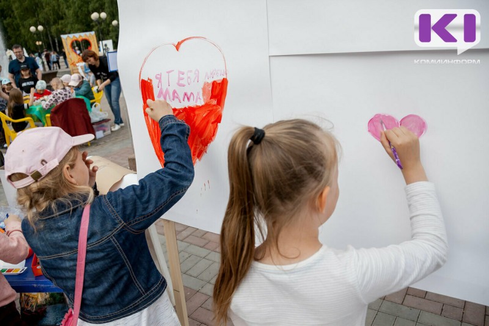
### Longest visible extent of the white cap on child at [38, 152], in m? Digits only.
0.26

### What is the longest measurement of the paving stone at [399, 311], in m? Digits only.
0.18

### Camera-to-white cap on child at [38, 152] range, in m? Digits only.
1.55

### Measure the paving stone at [399, 311] to the white cap on child at [38, 152], straight line. Measure in m. Digits only.
1.71

